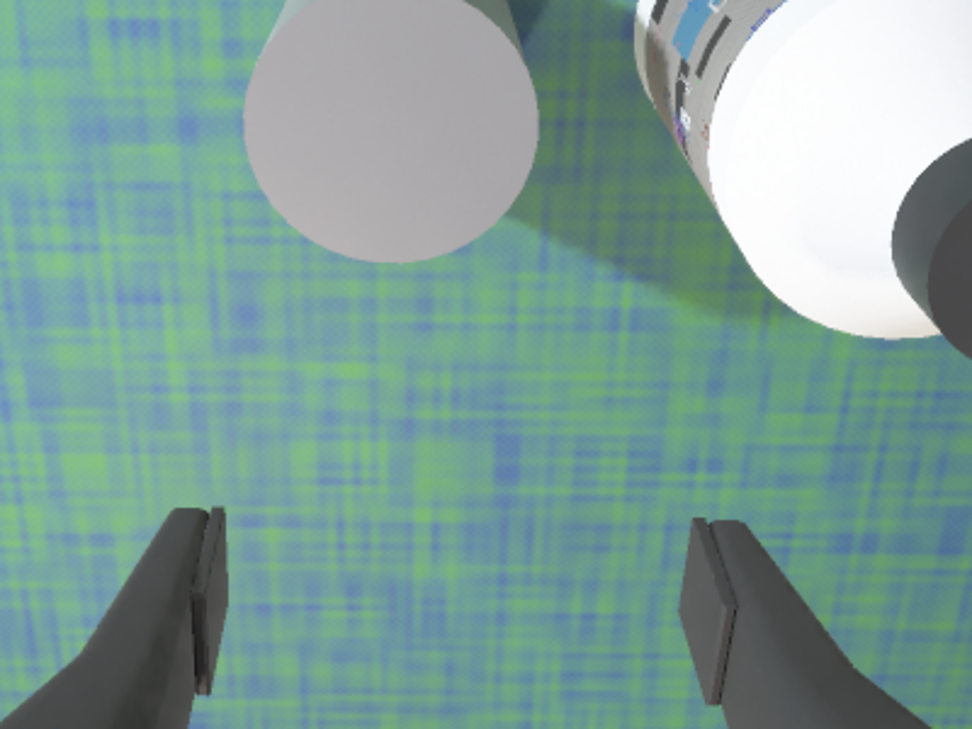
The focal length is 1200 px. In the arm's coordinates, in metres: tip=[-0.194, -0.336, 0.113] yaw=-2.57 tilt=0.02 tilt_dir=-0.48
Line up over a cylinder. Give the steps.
Cylinder: at (392, 98)
Spot straight below the gripper: (440, 182)
Gap right in the picture: about -0.011 m
Gap up in the picture: about 0.040 m
Picture right, in the arm's axes = (cos(yaw), sin(yaw)) = (cos(-2.57), sin(-2.57)) = (-0.841, -0.541)
Picture up, in the arm's axes = (-sin(yaw), cos(yaw)) = (0.541, -0.841)
Move = gap right * picture right + gap up * picture up = -0.011 * (-0.841, -0.541) + 0.040 * (0.541, -0.841) = (0.031, -0.028) m
Target = tip + move = (-0.194, -0.336) + (0.031, -0.028) = (-0.163, -0.364) m
Distance to move = sqrt(0.031^2 + (-0.028)^2) = 0.042 m
Lined up to begin with (within 0.02 m)? 0.042 >= 0.02, so no
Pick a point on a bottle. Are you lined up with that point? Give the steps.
Bottle: at (900, 130)
Spot straight below the gripper: (440, 182)
Gap right in the picture: about 0.060 m
Gap up in the picture: about 0.051 m
Picture right, in the arm's axes = (cos(yaw), sin(yaw)) = (cos(-2.57), sin(-2.57)) = (-0.841, -0.541)
Picture up, in the arm's axes = (-sin(yaw), cos(yaw)) = (0.541, -0.841)
Move = gap right * picture right + gap up * picture up = 0.060 * (-0.841, -0.541) + 0.051 * (0.541, -0.841) = (-0.023, -0.075) m
Target = tip + move = (-0.194, -0.336) + (-0.023, -0.075) = (-0.217, -0.411) m
Distance to move = sqrt((-0.023)^2 + (-0.075)^2) = 0.078 m
Lined up (within 0.02 m)? 0.078 >= 0.02, so no
